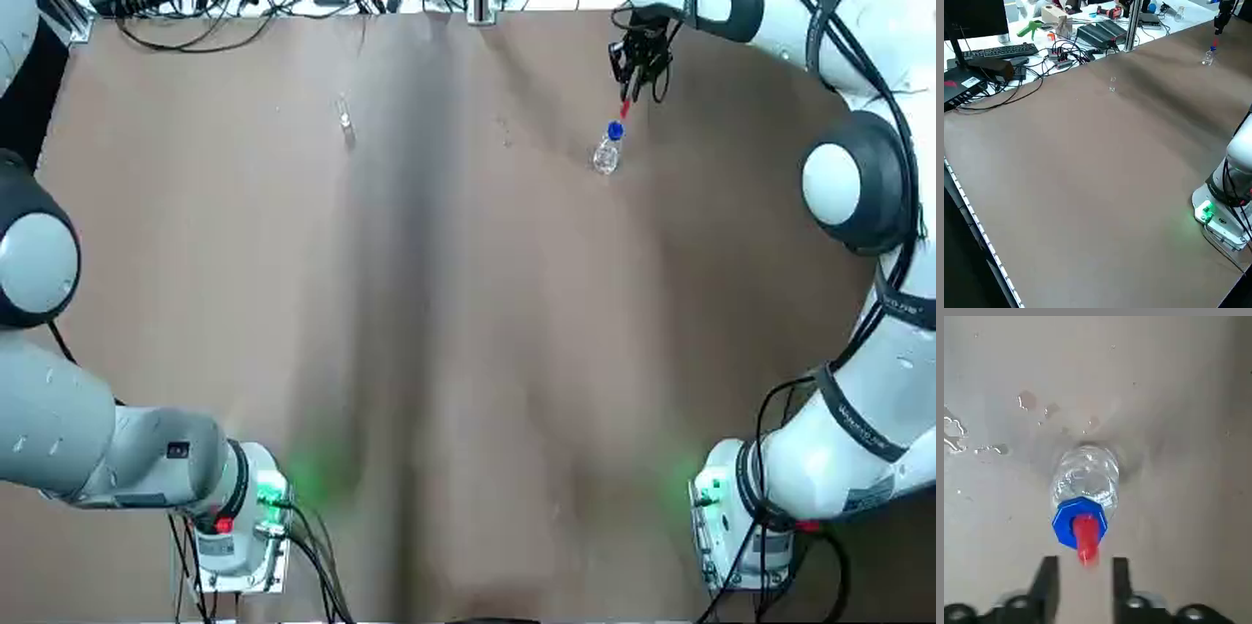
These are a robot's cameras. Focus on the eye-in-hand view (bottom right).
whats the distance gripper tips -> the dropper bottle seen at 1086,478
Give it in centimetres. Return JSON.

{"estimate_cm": 11.6}

